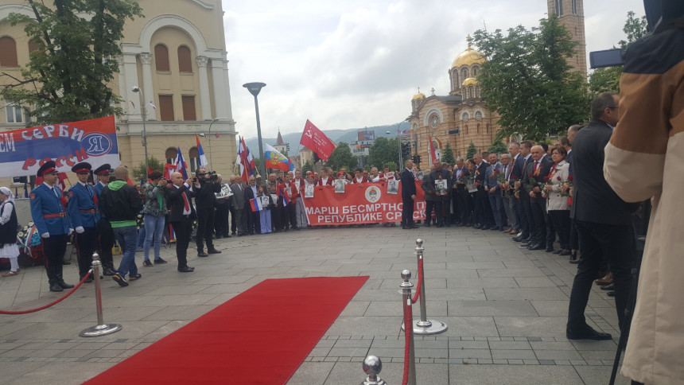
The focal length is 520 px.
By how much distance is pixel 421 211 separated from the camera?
17.0m

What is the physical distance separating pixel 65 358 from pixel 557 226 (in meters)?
7.83

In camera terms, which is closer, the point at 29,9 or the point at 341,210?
the point at 341,210

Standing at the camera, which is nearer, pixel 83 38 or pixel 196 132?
pixel 83 38

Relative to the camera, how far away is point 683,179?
184 centimetres

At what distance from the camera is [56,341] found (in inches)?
240

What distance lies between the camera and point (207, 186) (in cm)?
1207

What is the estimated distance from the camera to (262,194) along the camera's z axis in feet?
56.3

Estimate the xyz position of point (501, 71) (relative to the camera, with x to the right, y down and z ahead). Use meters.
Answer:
(9.64, -7.28, 31.72)

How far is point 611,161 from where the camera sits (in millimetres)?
2145

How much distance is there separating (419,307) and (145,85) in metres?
45.1

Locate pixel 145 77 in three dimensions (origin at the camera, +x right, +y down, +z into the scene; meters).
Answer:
(-17.27, -10.09, 46.06)

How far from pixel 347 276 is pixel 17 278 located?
746 centimetres

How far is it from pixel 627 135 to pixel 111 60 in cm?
2176

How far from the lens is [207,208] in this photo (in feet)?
39.4

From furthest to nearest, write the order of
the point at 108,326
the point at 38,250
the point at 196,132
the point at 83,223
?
the point at 196,132 > the point at 38,250 > the point at 83,223 > the point at 108,326

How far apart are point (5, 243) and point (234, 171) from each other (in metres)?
40.9

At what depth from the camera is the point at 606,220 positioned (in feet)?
14.8

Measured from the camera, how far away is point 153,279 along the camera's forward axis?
9773 mm

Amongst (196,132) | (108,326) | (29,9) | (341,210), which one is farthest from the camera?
(196,132)

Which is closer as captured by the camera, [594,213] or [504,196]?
[594,213]

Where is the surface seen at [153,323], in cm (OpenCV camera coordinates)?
(-235, 163, 655)

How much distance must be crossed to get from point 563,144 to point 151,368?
738 centimetres
